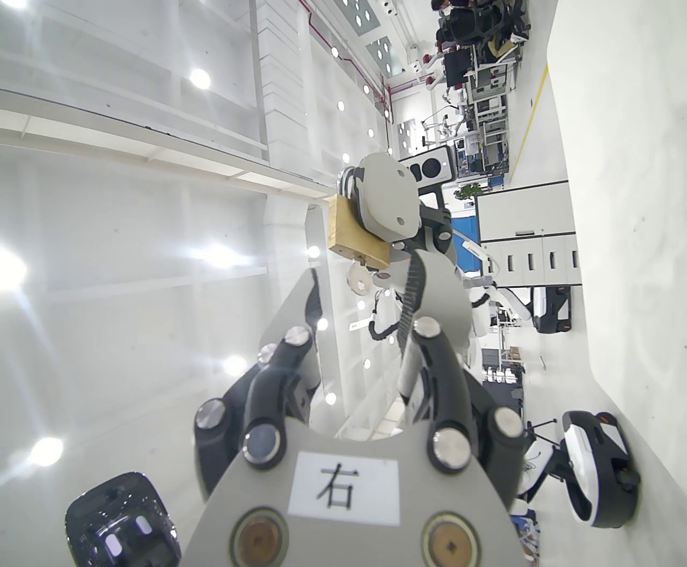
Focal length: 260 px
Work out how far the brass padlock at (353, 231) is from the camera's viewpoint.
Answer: About 0.145 metres.
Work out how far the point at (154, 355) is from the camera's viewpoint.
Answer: About 2.772 metres.
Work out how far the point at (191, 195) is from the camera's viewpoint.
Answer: About 3.107 metres.
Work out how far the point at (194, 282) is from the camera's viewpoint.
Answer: About 3.125 metres.
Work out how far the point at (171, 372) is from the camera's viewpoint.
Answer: About 2.895 metres.
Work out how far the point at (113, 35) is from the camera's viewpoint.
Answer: About 2.400 metres.
